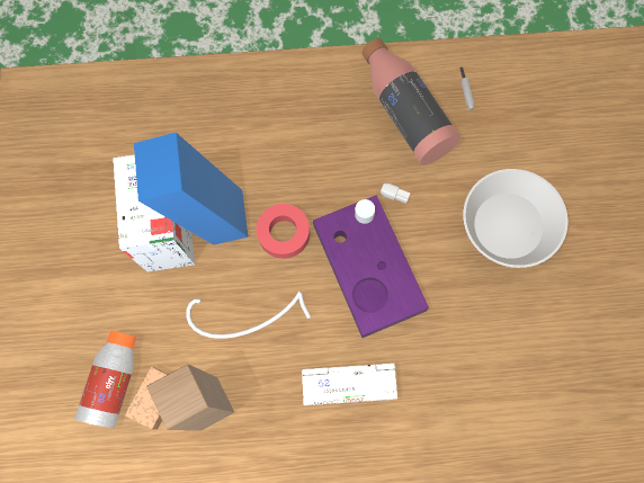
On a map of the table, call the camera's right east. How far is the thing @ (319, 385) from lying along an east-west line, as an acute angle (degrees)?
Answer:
3
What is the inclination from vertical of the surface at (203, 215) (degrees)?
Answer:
0
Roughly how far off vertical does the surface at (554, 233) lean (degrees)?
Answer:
29
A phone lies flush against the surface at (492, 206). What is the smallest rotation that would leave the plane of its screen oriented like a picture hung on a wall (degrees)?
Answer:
90
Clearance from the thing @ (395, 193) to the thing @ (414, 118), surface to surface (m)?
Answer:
0.037
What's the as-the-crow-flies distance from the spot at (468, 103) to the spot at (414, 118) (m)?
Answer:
0.096
